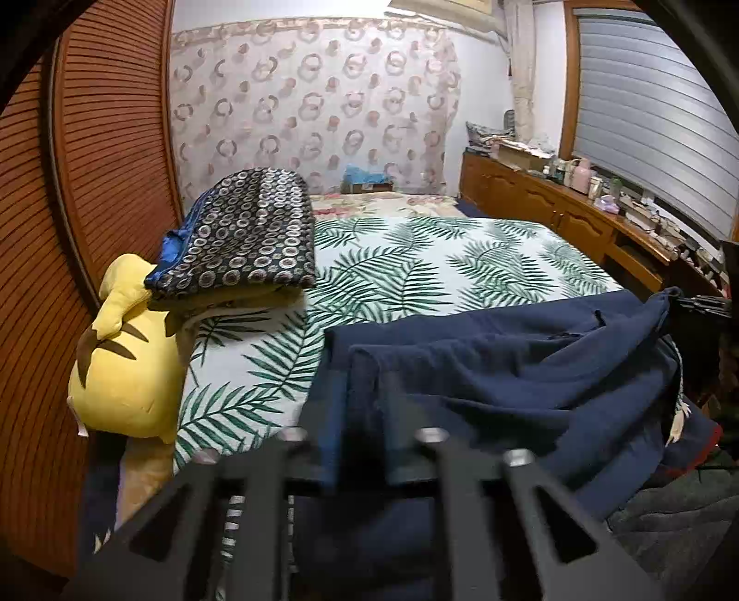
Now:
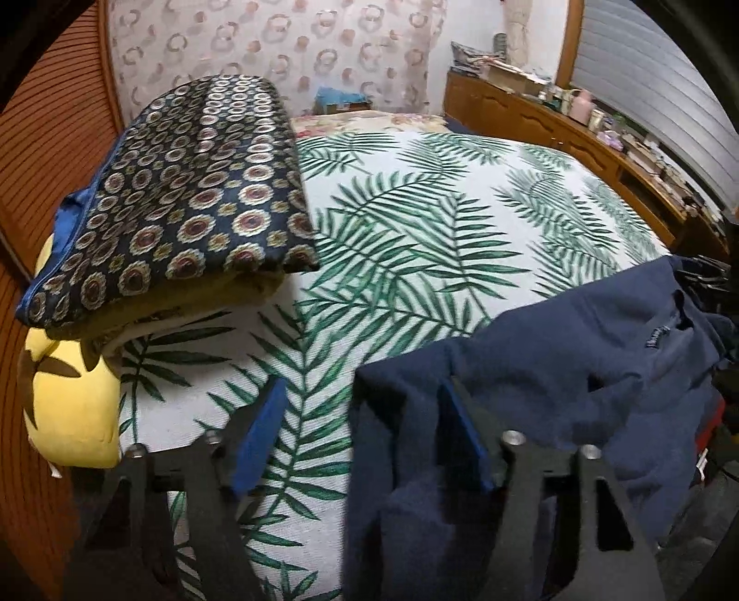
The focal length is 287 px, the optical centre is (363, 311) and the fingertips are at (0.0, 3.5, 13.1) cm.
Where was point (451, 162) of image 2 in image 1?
[422, 239]
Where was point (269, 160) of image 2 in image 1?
[298, 235]
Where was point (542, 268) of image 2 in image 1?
[464, 302]
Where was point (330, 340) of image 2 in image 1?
[319, 327]
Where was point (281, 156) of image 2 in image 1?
[304, 233]
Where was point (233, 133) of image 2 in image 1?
[278, 215]
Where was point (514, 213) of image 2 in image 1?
[457, 271]
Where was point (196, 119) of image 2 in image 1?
[255, 201]
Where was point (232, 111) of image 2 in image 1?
[276, 199]
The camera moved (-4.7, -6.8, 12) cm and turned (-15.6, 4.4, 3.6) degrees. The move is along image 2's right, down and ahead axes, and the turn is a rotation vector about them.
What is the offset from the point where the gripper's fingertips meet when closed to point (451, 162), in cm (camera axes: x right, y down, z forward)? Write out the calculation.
Same point in image 1: (422, 239)
Lens distortion: too large to triangulate
Depth: about 27.0 cm
Right of the camera: about 9.6 cm
Down from the camera: about -16.1 cm
Offset = (right, down, depth) - fingertips = (9.6, -16.1, 27.0) - (0.0, 3.5, 13.1) = (9.6, -19.6, 13.9) cm
Would closing now pinch that exact spot? no
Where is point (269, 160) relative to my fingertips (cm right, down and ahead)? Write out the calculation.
Same point in image 1: (298, 235)
Lens distortion: too large to triangulate
Depth: about 13.6 cm
Right of the camera: about -5.2 cm
Down from the camera: about -8.3 cm
Offset = (right, down, depth) - fingertips = (-5.2, -8.3, 13.6) - (0.0, 3.5, 13.1) = (-5.2, -11.8, 0.5) cm
Would closing now pinch that exact spot? no
